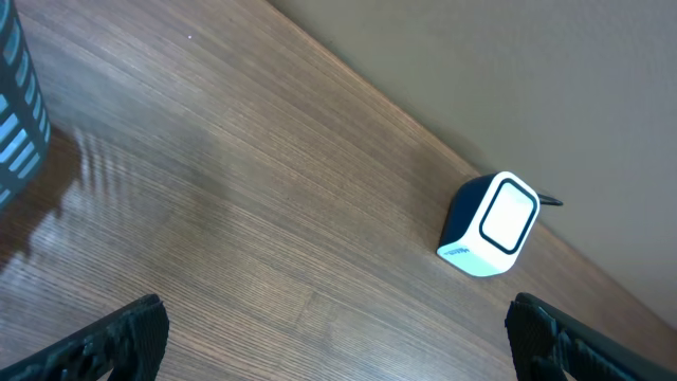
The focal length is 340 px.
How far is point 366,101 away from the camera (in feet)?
1.557

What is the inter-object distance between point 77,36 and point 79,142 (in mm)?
109

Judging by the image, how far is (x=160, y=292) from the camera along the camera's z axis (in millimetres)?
309

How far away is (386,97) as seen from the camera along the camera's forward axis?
0.493 meters

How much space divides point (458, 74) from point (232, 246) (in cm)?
33.0

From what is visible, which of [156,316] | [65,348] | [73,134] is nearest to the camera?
[65,348]

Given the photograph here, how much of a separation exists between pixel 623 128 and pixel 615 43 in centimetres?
11.5

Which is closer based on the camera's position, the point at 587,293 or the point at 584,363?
the point at 584,363

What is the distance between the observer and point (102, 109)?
32.3 cm

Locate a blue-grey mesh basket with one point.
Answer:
(16,95)

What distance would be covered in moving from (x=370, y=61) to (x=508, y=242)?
0.295m

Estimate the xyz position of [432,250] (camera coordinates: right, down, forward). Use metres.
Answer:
(0.126, 0.079, 0.464)

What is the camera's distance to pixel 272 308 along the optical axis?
350 millimetres

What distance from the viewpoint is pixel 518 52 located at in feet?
1.191

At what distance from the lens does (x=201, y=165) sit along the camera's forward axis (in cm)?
35.3

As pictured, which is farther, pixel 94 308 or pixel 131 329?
pixel 94 308

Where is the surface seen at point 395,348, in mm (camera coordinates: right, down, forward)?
(66, 185, 403)

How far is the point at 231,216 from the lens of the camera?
1.161 ft
